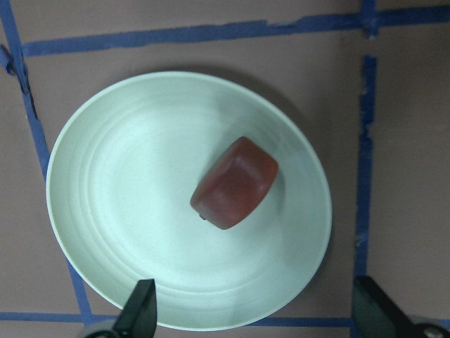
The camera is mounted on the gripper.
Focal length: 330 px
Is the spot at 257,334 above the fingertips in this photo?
Nope
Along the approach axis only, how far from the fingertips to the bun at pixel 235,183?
31 mm
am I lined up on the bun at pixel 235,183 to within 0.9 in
Nope
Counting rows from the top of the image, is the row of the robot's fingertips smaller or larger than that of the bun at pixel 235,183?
Larger
